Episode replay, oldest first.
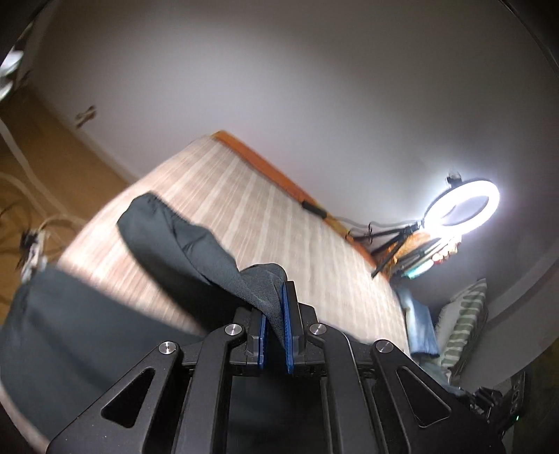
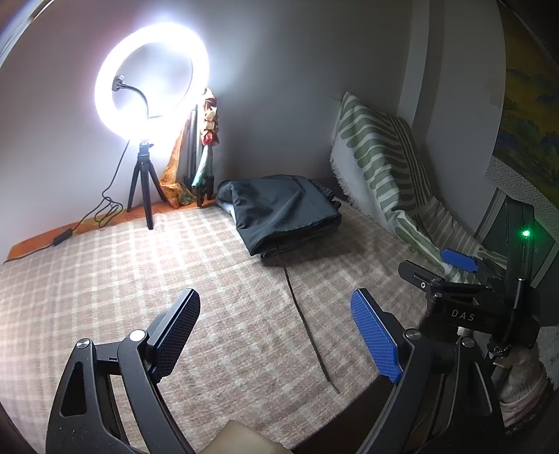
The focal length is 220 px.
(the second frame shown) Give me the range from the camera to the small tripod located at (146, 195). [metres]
0.410
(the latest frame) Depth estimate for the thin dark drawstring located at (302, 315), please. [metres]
0.327
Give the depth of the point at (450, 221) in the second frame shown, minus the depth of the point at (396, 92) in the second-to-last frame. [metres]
0.414
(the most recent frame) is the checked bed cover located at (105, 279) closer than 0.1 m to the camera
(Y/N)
N
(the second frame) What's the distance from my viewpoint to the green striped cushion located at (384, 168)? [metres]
0.646
